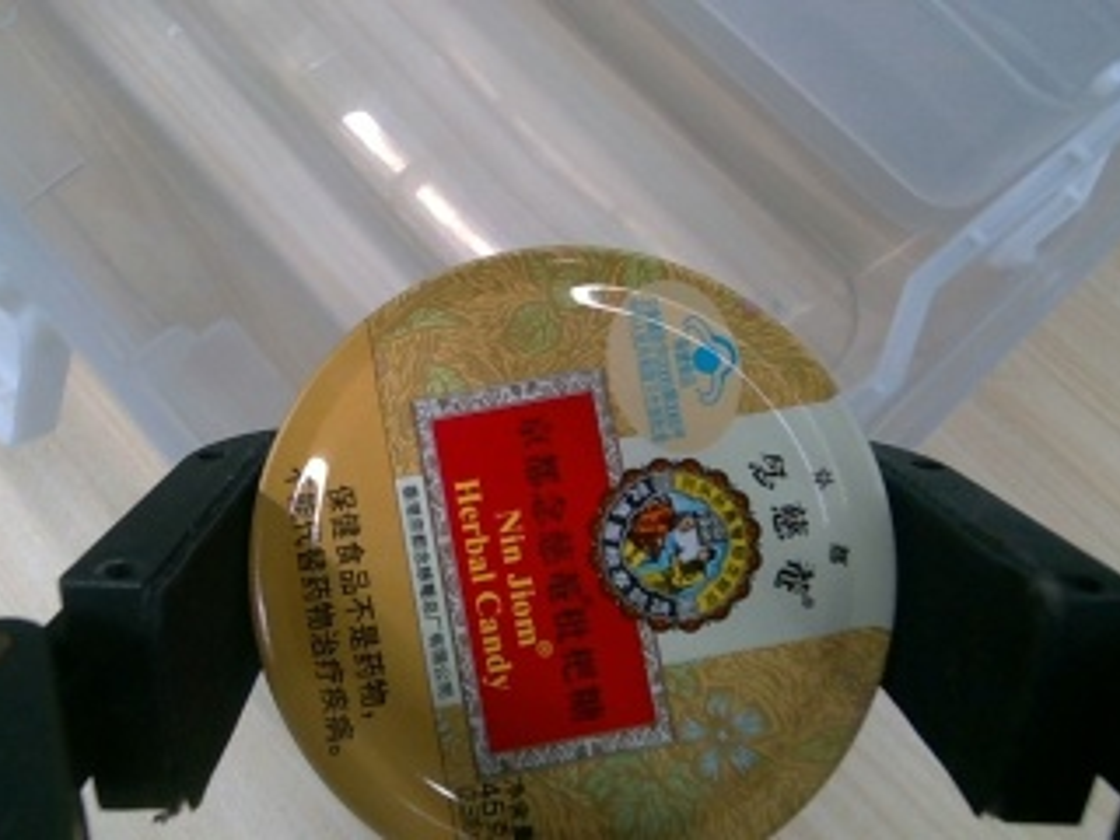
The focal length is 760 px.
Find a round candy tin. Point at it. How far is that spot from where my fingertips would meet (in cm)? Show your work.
Where the fingertips would meet: pixel (538, 464), depth ≈ 11.2 cm
Round candy tin: pixel (575, 575), depth ≈ 6.9 cm
Forward = object depth - fingertip depth = 6.9 - 11.2 = -4.3 cm
Right of the fingertips ≈ 0.0 cm
Down from the fingertips ≈ 0.8 cm
Straight-line distance = √(forward² + right² + down²) = √((-4.3)² + 0.0² + 0.8²) = 4.4 cm
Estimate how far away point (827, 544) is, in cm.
6.9
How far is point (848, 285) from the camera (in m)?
0.25
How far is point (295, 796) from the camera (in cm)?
20.6
